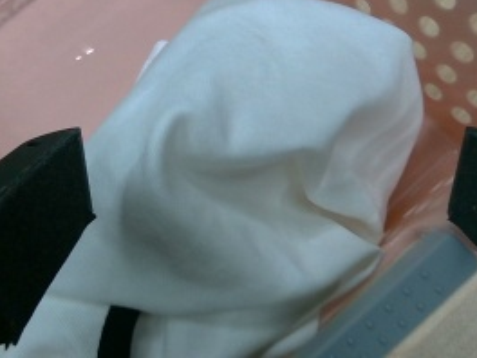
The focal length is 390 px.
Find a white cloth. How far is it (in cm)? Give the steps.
Position in the image: (252, 169)
Endpoints: (89, 137), (332, 297)
Span in the image = sqrt((332 - 89)^2 + (297 - 137)^2) = 291 px
True span ≈ 8.6 cm
Depth = focal length * true span / span in the image = 390 * 8.6 / 291 = 11.5 cm
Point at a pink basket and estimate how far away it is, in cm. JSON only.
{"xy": [17, 60], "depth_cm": 24.1}
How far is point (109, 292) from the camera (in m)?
0.110
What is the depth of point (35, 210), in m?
0.072
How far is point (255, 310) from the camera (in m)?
0.111
